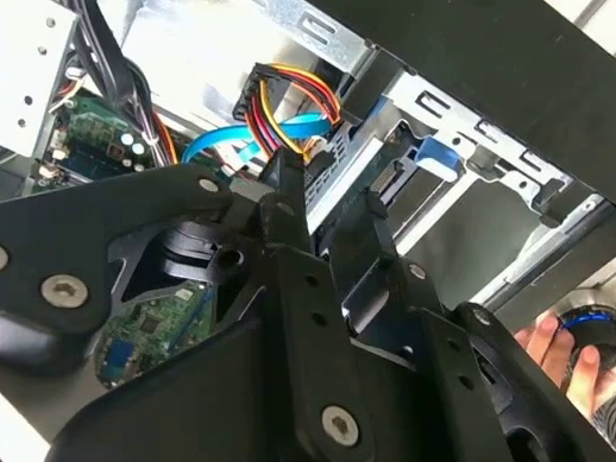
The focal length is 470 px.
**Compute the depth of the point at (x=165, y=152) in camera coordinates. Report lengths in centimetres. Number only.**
27.5

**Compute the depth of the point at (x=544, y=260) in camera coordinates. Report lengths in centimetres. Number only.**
19.9

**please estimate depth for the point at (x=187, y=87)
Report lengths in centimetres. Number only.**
32.7

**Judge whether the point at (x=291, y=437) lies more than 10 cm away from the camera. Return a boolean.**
false

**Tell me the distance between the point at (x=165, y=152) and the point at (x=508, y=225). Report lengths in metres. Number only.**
0.193

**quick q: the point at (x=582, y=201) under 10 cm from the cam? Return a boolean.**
false

